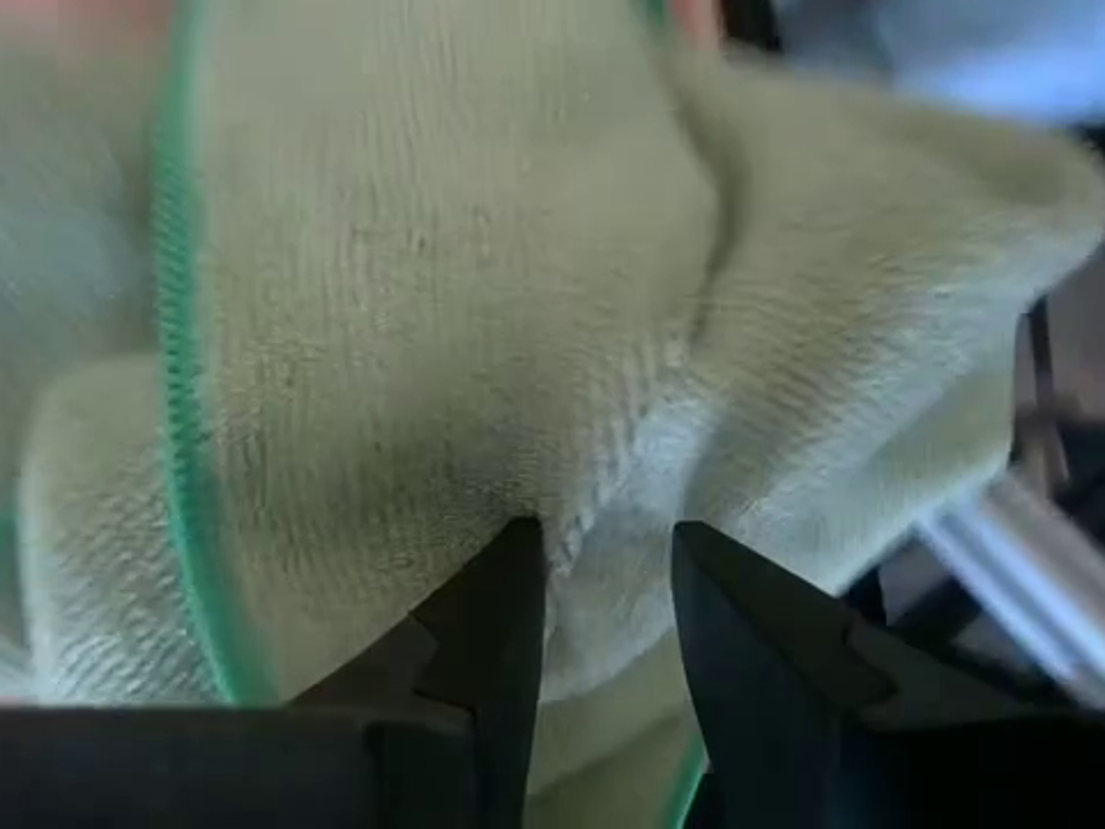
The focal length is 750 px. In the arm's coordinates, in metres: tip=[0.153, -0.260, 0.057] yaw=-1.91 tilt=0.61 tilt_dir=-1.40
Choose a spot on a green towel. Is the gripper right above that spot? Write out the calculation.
Green towel: pixel (595, 493)
Going straight down, the gripper lands at: (611, 551)
Error right in the image ≈ -0.008 m
Error up in the image ≈ 0.010 m
Image right, in the arm's axes = (cos(yaw), sin(yaw)) = (cos(-1.91), sin(-1.91)) = (-0.333, -0.943)
Image up, in the arm's axes = (-sin(yaw), cos(yaw)) = (0.943, -0.333)
Move = error right × image right + error up × image up = -0.008 × (-0.333, -0.943) + 0.010 × (0.943, -0.333) = (0.012, 0.004) m
Goal = tip + move = (0.153, -0.260) + (0.012, 0.004) = (0.165, -0.256) m
Distance to move = √(0.012² + 0.004²) = 0.013 m
Lined up (within 0.02 m)? 0.013 < 0.02, so yes
